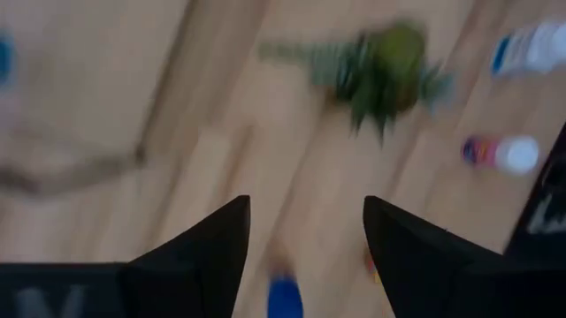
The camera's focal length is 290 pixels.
how much sideways and how much vertical for the gripper to target the white bottle @ (531,49) 27.3 centimeters to the right, 6.6 centimeters up.
Please tell me the depth of the white bottle @ (531,49) as seen from the camera. About 32.6 centimeters.
